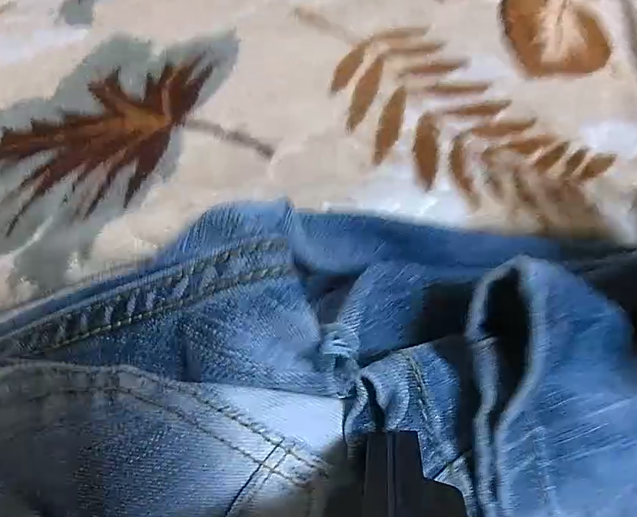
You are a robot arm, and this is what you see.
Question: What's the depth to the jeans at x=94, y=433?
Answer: 9.4 centimetres

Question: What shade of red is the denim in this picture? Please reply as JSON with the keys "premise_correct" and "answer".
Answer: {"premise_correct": false, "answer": "The denim isn't red; it's blue, with some paler areas."}

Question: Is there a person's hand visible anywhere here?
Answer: No, no hand is visible.

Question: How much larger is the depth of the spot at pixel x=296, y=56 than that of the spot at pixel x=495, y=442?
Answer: 10.3 centimetres

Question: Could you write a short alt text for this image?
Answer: Crumpled denim lies on a cream fabric printed with autumn leaves, with a dark gripper tip at the bottom edge.

